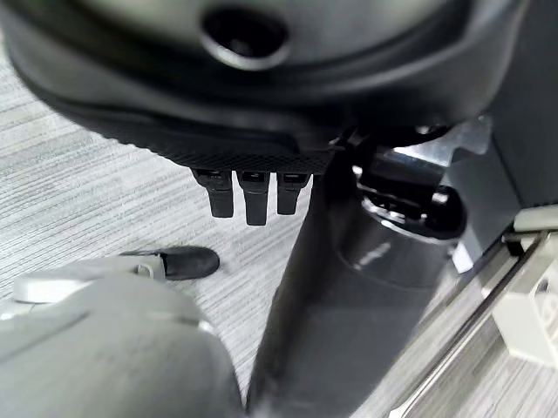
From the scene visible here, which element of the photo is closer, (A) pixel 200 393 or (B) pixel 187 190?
(A) pixel 200 393

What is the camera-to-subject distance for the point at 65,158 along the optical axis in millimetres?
511

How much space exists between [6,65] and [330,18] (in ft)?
2.455

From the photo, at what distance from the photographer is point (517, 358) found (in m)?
0.950

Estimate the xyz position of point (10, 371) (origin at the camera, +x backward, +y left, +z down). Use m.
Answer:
(-0.062, 0.068, 0.037)

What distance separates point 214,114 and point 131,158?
0.603 metres

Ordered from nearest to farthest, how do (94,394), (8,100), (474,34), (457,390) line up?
(474,34) < (94,394) < (8,100) < (457,390)

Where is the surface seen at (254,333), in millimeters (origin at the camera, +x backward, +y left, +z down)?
(-616, 87, 268)

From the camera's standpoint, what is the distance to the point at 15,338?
0.075m

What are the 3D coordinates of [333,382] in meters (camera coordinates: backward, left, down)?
(-0.074, -0.012, 0.046)

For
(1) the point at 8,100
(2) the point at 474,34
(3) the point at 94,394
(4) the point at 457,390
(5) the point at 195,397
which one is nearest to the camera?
(2) the point at 474,34

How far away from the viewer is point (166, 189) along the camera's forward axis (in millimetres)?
573

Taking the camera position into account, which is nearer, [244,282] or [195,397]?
[195,397]

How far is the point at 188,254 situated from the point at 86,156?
0.907 feet

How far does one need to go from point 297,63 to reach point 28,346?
0.100 metres

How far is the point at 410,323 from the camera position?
0.208ft

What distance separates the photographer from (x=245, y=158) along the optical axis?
0.078m

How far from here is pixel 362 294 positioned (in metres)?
0.060

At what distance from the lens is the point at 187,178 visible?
59.0cm

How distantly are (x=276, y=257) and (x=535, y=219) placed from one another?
780mm

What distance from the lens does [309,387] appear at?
7.7 centimetres

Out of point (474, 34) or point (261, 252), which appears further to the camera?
point (261, 252)

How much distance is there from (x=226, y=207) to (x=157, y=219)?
44.8cm
